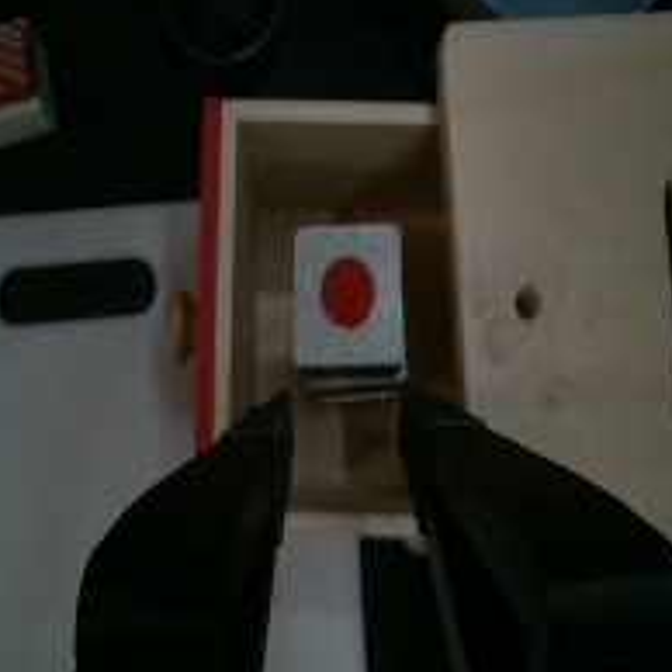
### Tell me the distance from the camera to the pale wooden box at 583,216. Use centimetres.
roughly 19.3 cm

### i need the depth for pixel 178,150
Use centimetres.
roughly 29.1 cm

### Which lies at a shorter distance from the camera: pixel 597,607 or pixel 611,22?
pixel 597,607

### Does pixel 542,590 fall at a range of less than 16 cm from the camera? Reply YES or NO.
YES

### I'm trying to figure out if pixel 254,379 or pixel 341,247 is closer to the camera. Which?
pixel 341,247

